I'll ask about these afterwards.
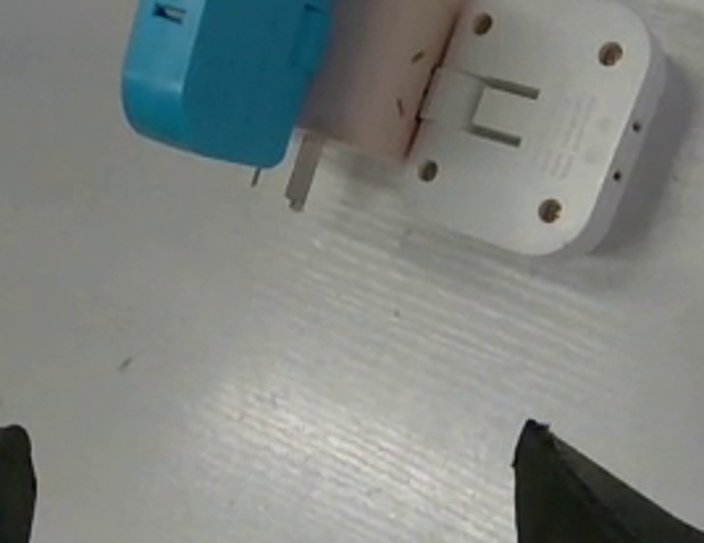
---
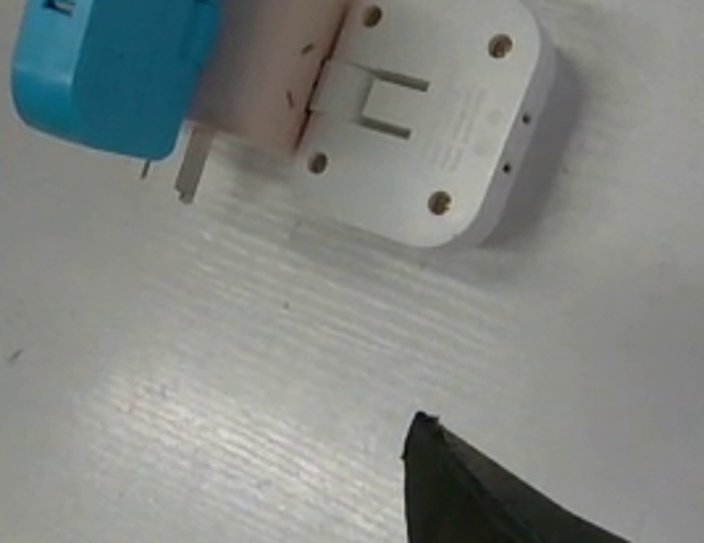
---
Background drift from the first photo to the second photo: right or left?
Left.
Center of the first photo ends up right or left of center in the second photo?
Left.
